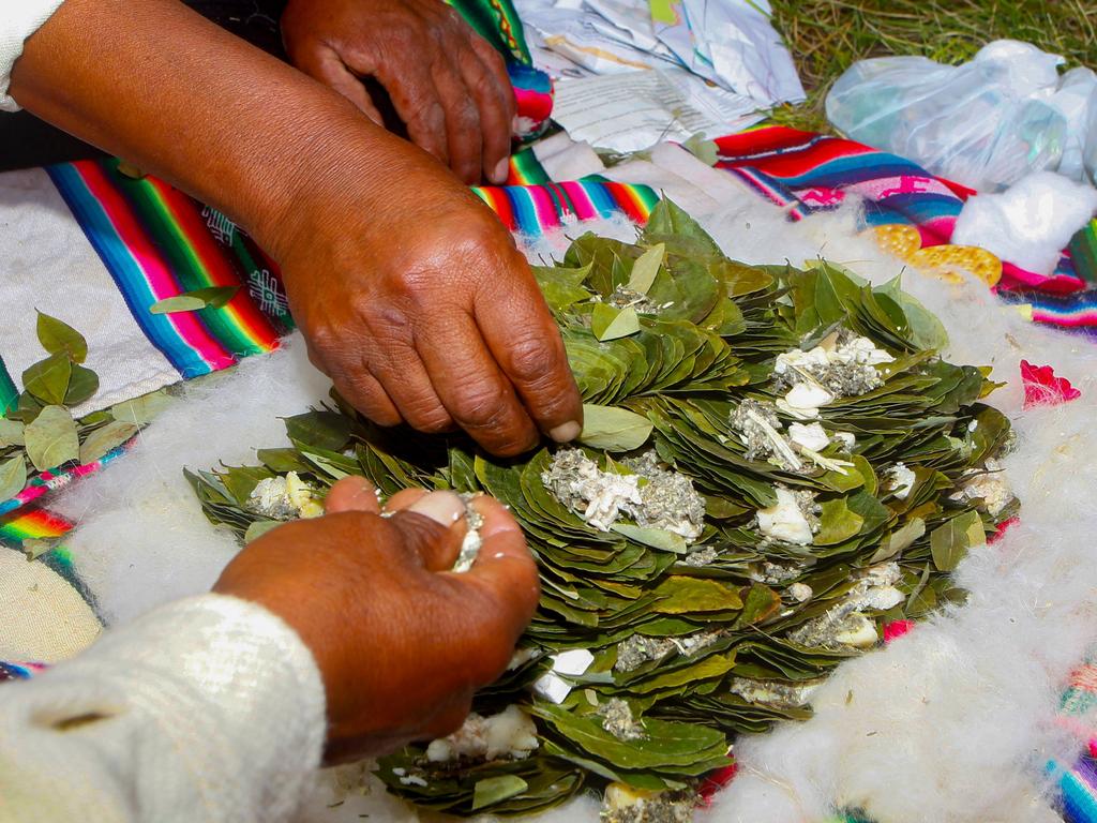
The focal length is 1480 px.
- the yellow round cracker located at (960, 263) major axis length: 2.3 in
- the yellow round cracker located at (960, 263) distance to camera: 37.3 in
